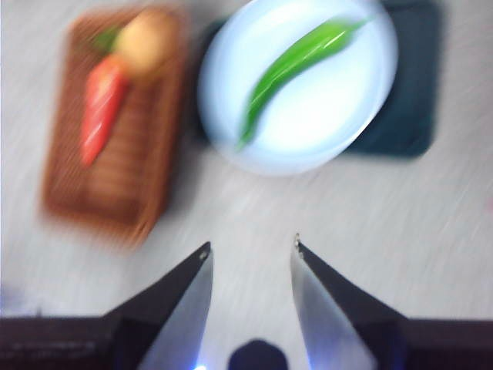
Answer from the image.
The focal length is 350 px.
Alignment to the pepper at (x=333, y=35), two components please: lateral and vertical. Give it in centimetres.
Right: 7.6 centimetres, up: 8.4 centimetres.
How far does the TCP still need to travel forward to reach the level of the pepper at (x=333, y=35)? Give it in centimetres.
25.5 centimetres.
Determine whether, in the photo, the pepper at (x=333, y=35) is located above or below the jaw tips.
Above.
